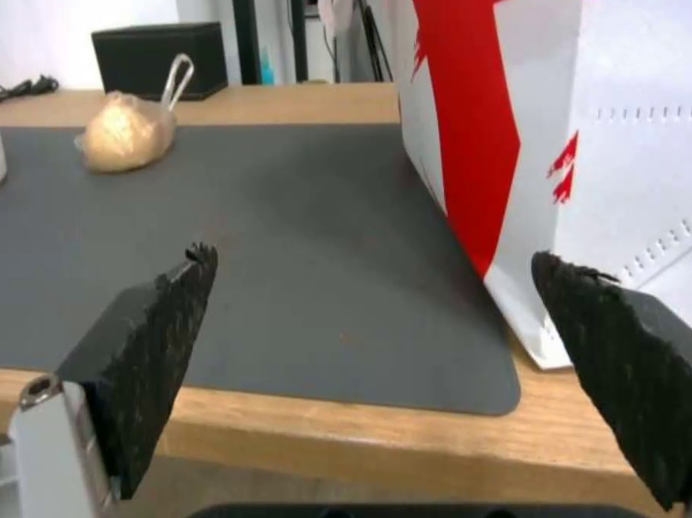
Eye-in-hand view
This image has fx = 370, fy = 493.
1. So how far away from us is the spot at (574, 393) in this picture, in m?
0.188 m
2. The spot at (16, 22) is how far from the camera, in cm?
80.4 cm
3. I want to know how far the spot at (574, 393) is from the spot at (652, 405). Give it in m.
0.124 m
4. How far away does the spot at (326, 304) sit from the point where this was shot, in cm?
25.5 cm
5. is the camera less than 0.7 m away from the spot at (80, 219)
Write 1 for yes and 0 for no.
1
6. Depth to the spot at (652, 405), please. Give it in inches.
3.1 in
